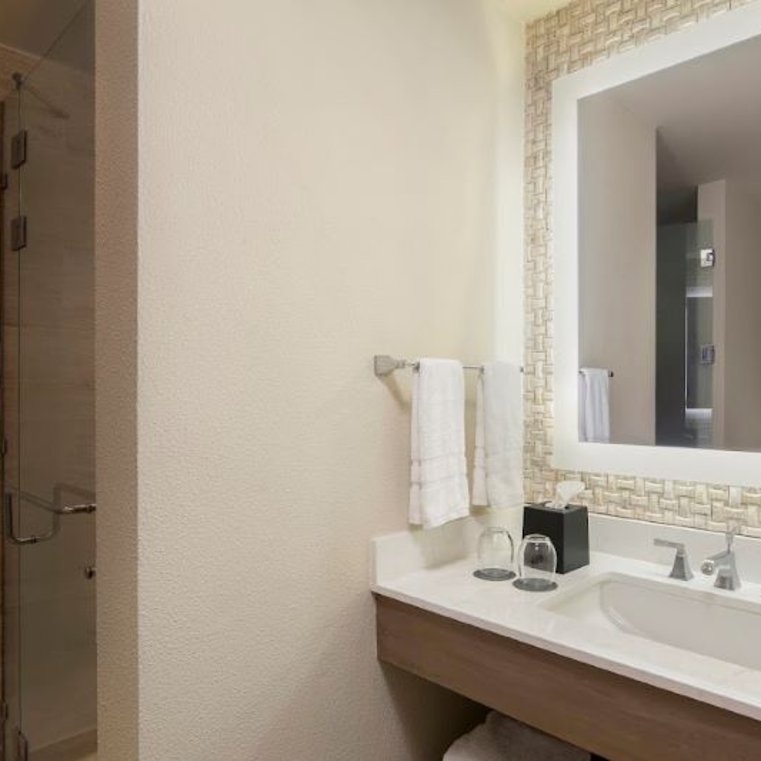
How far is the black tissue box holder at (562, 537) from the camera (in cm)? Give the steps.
Edges: (559, 507), (559, 574)
True size ≈ 15.9 cm
Size in pixels = 574 - 507 = 67 px
Focal length ≈ 630 px
Distance = focal length · true size / size in pixels = 630 · 15.9 / 67 = 149.5 cm
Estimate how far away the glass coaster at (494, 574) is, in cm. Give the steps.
Edges: (472, 574), (516, 574)
True size ≈ 10.1 cm
Size in pixels = 516 - 472 = 44 px
Distance = focal length · true size / size in pixels = 630 · 10.1 / 44 = 144.6 cm
